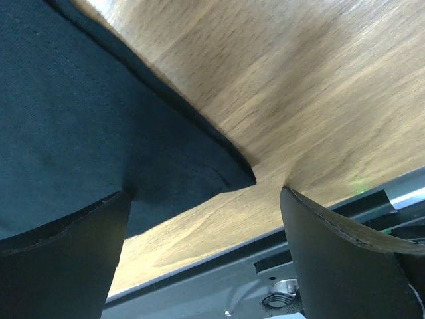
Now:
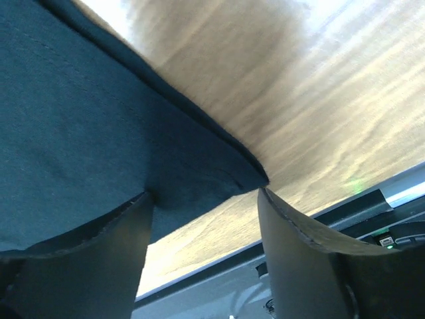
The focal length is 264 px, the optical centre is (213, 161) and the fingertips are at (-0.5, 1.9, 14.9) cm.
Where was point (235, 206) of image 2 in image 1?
[235, 200]
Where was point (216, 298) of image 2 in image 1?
[213, 292]
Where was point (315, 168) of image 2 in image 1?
[319, 164]
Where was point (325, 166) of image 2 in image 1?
[330, 163]
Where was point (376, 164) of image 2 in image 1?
[382, 163]
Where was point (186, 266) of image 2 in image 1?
[184, 259]
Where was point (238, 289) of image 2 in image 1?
[234, 285]
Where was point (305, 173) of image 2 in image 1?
[308, 169]
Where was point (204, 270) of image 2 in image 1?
[203, 264]
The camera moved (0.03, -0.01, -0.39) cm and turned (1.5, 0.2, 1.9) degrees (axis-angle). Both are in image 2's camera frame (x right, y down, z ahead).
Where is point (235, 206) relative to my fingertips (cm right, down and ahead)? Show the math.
In image 1: (235, 200)
Lens distortion: small
With the camera's turn undone = (235, 200) rotated by (-1.5, -0.2, -1.9) degrees = (236, 206)
Disparity in x = 236 − 235 = 1 px, too small to triangulate
Estimated depth ≈ 15.7 cm
Right of the camera = (x − centre x) × depth ÷ focal length = (235 − 213) × 15.7 ÷ 264 = 1.3 cm
Down from the camera = (y − centre y) × depth ÷ focal length = (206 − 161) × 15.7 ÷ 264 = 2.7 cm
Offset = (right, down, depth) − fingertips = (1.3, 2.7, 15.7) − (-0.5, 1.9, 14.9) = (1.8, 0.8, 0.8) cm
Between the fingers? maybe
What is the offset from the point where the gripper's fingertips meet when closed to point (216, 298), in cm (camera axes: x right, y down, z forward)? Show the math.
In image 1: (213, 292)
Lens distortion: small
With the camera's turn undone = (213, 292) rotated by (-1.5, -0.2, -1.9) degrees = (217, 301)
Disparity in y = 301 − 298 = 3 px, too small to triangulate
Estimated depth ≈ 25.2 cm
Right of the camera = (x − centre x) × depth ÷ focal length = (216 − 213) × 25.2 ÷ 264 = 0.3 cm
Down from the camera = (y − centre y) × depth ÷ focal length = (298 − 161) × 25.2 ÷ 264 = 13.1 cm
Offset = (right, down, depth) − fingertips = (0.3, 13.1, 25.2) − (-0.5, 1.9, 14.9) = (0.8, 11.2, 10.3) cm
Between the fingers? no
